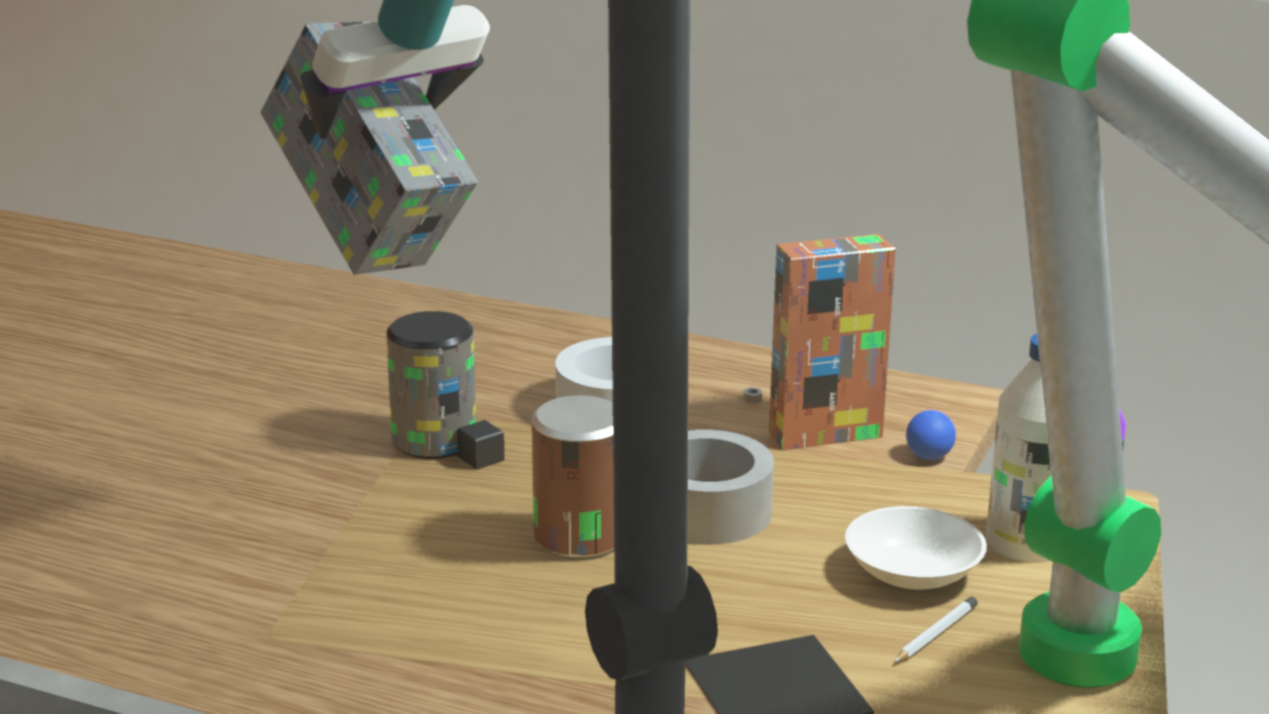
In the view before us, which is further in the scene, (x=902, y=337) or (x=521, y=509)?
(x=902, y=337)

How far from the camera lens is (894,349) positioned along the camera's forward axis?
3440mm

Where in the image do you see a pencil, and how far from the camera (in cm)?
[937,629], 144.8 cm

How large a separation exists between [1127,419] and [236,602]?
6.672 ft

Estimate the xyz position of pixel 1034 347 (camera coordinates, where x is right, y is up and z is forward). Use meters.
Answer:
(0.303, 0.007, 1.502)

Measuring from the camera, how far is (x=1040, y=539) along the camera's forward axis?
1.382 meters

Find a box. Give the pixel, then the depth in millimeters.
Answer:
(371, 164), 1451 millimeters

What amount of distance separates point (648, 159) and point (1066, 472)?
1.390 feet

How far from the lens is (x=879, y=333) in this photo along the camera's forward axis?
1.698m

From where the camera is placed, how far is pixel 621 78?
106.5 centimetres

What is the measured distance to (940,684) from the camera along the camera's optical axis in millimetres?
1396

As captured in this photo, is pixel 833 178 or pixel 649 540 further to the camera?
pixel 833 178

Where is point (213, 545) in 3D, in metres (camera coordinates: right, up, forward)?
(-0.332, -0.149, 1.563)

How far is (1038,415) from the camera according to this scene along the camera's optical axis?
150.1cm

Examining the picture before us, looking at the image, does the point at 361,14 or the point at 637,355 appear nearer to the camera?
the point at 637,355

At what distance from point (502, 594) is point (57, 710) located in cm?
40.0

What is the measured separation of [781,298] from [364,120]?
0.413 metres

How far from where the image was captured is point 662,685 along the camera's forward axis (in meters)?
1.211

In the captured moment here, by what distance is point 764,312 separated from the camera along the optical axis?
3.581m
